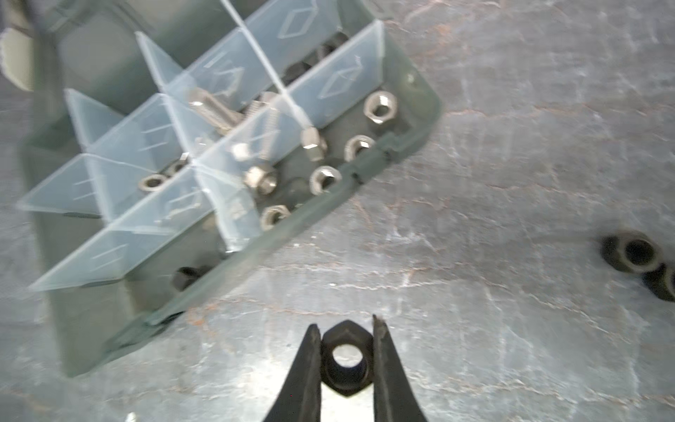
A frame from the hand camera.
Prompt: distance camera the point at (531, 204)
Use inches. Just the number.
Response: 6.5

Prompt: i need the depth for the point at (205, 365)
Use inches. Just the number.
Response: 7.6

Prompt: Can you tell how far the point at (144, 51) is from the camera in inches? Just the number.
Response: 7.1

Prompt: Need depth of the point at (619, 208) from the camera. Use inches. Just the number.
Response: 6.0

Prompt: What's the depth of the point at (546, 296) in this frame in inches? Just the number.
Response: 6.1

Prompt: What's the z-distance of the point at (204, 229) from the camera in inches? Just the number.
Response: 8.3

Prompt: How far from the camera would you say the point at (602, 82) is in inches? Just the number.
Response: 6.6

